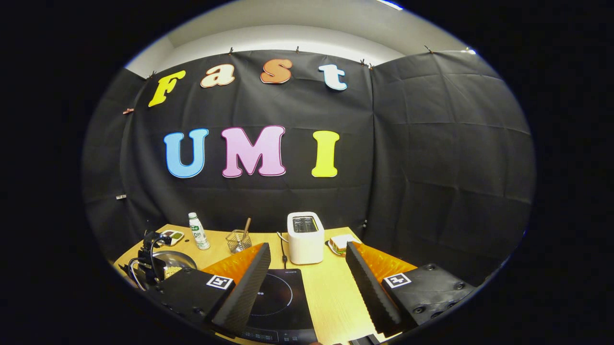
Length of the straight line joining point x=239, y=250 and the bench seen at x=330, y=292 (centimeters)? Just the number.
Answer:
39.8
Can you see whether the bench seen at x=330, y=292 or point x=242, y=175 is farther from the camera?
Answer:
point x=242, y=175
Point x=247, y=75 — depth (centimeters)? Just the number.
Answer:
76.4
Give the depth of point x=318, y=213 relative to the camera. (in centimeters) Just the number.
Answer:
96.9
What is the distance between point x=206, y=95 and point x=305, y=171, measured point to point (centimeters)? Just the number.
Answer:
89.5
Guess how far point x=206, y=95 is from the lens. (in centimeters) Just the number.
Answer:
71.0
